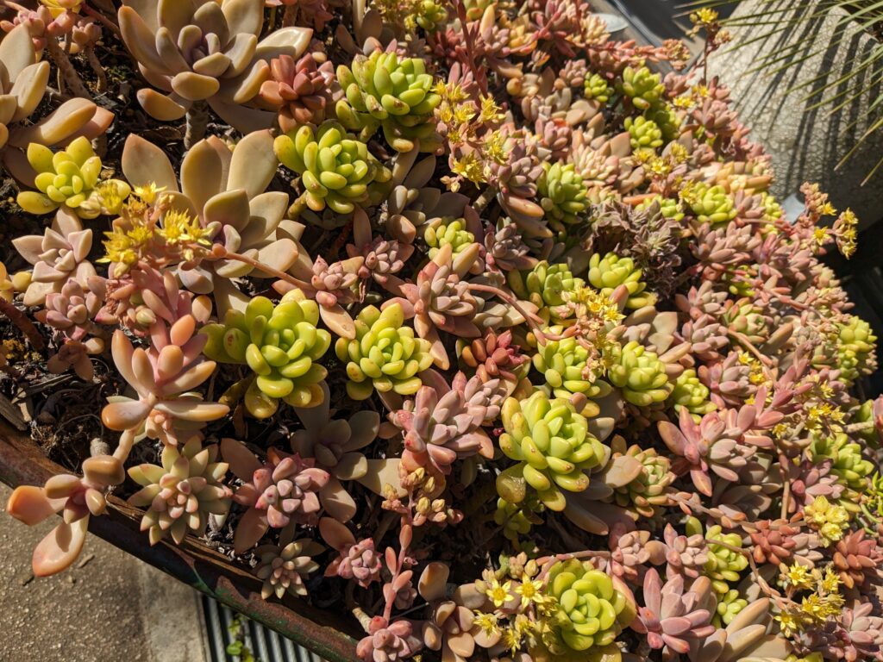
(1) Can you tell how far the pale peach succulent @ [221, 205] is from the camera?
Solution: 32.8 cm
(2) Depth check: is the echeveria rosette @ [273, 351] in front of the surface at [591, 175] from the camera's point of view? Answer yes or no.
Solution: yes
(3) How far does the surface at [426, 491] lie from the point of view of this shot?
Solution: 33.4 cm
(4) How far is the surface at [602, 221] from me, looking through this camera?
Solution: 44.8 cm
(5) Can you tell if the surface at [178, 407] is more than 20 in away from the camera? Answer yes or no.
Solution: no
